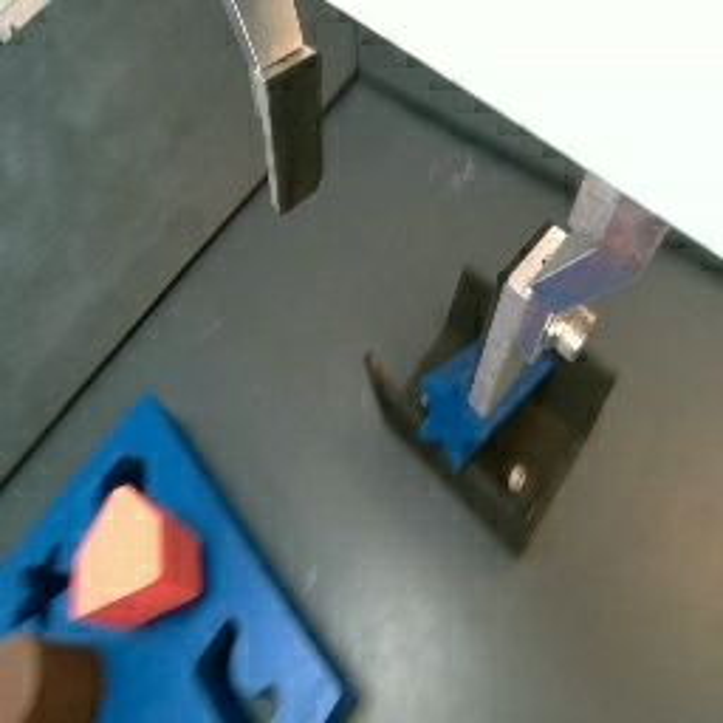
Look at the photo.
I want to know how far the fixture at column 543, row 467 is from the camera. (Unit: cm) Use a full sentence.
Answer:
From the viewpoint of this photo, the fixture at column 543, row 467 is 29.8 centimeters away.
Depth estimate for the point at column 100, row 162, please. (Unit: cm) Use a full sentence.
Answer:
Relative to the camera, the point at column 100, row 162 sits at a depth of 42.1 centimeters.
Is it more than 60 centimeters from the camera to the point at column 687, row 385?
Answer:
No.
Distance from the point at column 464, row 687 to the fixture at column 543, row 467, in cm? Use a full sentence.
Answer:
Taking depth into account, the fixture at column 543, row 467 and the point at column 464, row 687 are 11.8 centimeters apart.
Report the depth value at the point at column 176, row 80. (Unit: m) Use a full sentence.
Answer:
Along the camera's viewing axis, the point at column 176, row 80 is 0.440 meters out.
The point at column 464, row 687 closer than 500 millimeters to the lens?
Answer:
Yes.
